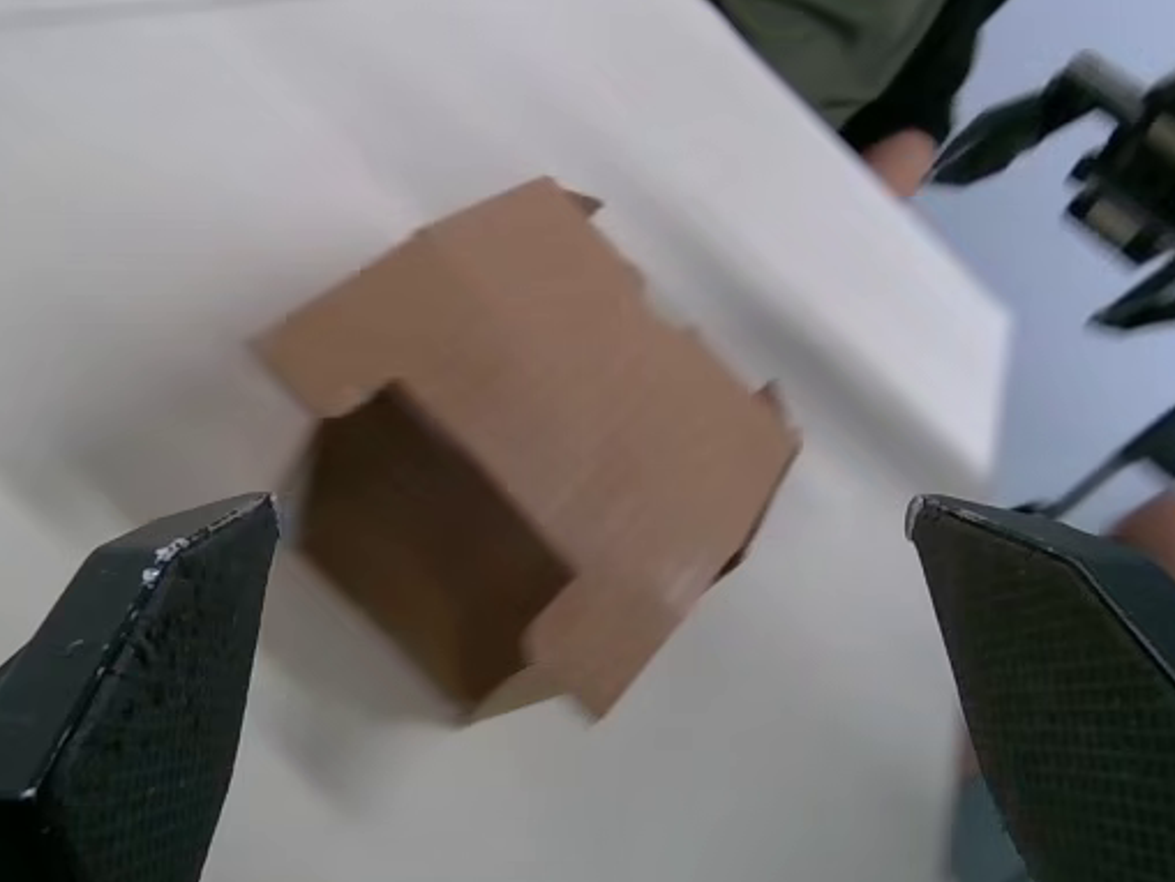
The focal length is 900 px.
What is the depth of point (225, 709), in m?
0.09
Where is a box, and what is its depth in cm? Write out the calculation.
Location: (541, 467)
Endpoints: (354, 278), (678, 619)
Size in pixels = √((678 - 354)² + (619 - 278)²) = 470 px
Actual size ≈ 10.0 cm
Depth = focal length × actual size / size in pixels = 900 × 10.0 / 470 = 19.1 cm
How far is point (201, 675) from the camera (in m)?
0.08
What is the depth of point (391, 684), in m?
0.22
